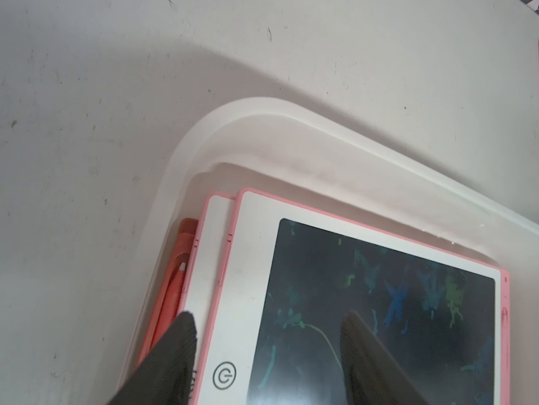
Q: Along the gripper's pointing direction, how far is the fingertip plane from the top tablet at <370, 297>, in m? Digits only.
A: 0.066
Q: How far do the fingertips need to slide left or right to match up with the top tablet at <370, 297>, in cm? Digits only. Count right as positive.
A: +8.6
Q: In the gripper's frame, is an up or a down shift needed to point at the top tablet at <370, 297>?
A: down
